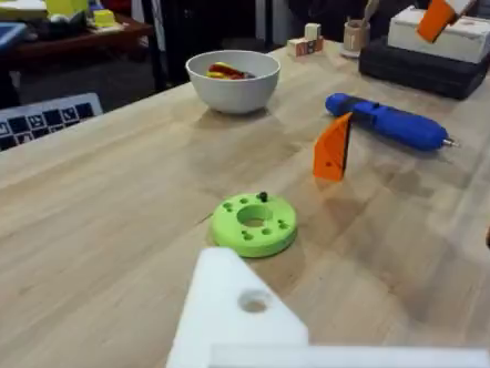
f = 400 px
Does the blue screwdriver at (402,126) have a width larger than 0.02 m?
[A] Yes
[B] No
[A]
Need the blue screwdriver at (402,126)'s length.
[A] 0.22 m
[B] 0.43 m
[A]
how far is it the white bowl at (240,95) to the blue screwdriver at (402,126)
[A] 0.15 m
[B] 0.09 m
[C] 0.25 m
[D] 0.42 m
[C]
